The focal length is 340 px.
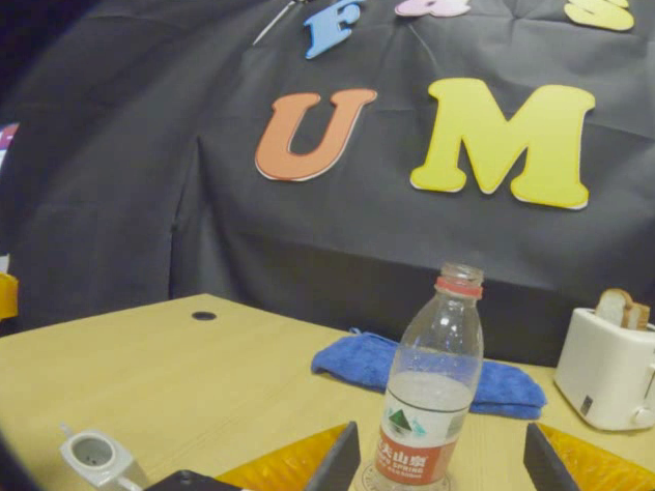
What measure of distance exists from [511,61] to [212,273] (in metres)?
1.026

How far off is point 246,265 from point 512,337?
69.5cm

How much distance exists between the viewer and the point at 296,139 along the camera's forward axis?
88.3 cm

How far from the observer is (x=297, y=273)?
31.28 inches

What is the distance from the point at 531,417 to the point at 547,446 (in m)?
0.359

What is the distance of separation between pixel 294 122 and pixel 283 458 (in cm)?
92.8

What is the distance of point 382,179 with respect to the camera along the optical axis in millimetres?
708

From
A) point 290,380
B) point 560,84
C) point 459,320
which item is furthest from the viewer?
point 560,84

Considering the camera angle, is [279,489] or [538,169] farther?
[538,169]

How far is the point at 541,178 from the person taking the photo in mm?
518

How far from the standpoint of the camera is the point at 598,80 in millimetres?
458

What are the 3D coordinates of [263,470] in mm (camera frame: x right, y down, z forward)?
(-32, 87, 92)

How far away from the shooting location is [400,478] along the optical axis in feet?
0.618

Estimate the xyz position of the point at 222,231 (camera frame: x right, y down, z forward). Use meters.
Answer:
(-0.324, -0.054, 0.968)

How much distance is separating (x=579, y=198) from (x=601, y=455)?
0.576 metres

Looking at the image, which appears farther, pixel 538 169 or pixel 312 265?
pixel 312 265

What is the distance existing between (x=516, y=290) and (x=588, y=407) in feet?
0.932

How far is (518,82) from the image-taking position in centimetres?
56.4

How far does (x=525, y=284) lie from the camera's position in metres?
0.518

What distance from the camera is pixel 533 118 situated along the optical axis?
0.538 meters

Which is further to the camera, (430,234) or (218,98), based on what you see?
(218,98)

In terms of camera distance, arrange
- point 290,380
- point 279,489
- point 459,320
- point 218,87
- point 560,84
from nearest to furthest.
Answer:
point 279,489, point 459,320, point 290,380, point 560,84, point 218,87

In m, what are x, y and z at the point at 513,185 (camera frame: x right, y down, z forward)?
(0.341, -0.139, 0.549)
